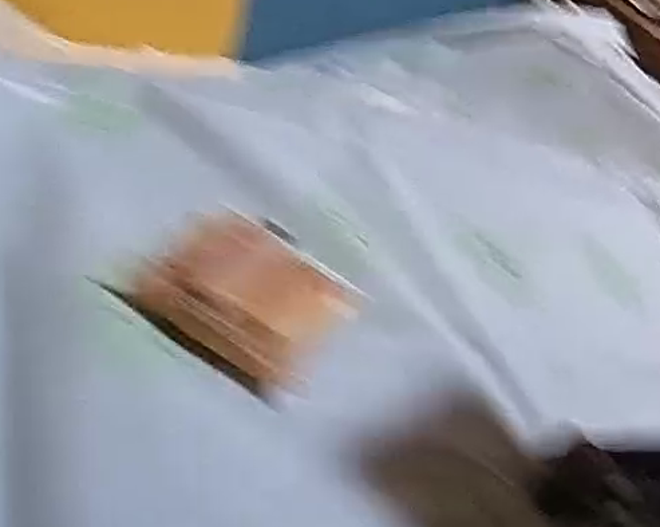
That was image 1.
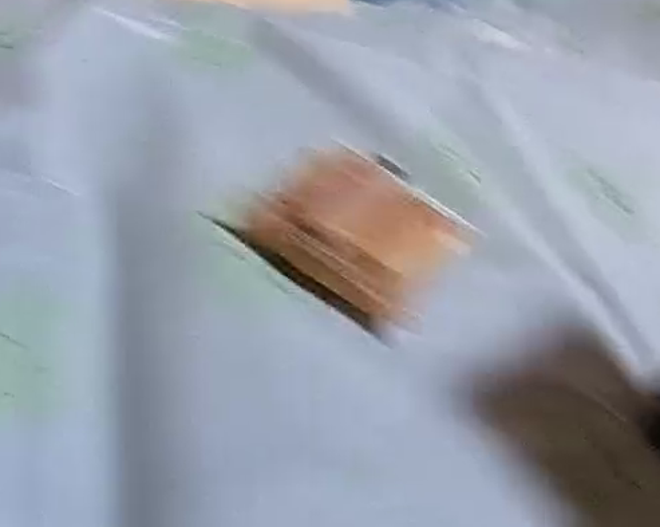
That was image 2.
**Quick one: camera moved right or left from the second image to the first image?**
Right.

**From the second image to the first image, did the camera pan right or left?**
Right.

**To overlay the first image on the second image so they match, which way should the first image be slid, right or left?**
Right.

